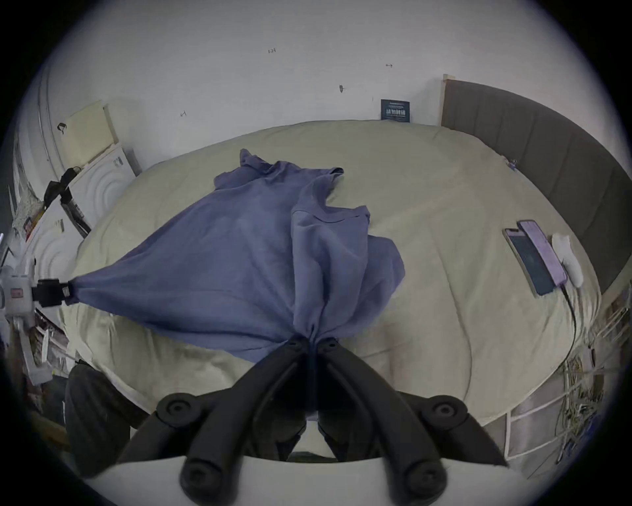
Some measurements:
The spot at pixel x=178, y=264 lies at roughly 22.5 cm from the camera.
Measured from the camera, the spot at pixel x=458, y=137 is 51.4 cm away.
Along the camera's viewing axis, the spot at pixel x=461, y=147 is 43.8 cm out.
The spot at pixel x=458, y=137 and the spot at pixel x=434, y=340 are 80.8 cm apart.
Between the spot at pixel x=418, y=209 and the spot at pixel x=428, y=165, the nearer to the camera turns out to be the spot at pixel x=418, y=209.
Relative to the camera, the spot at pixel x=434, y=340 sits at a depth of 15.3 cm.
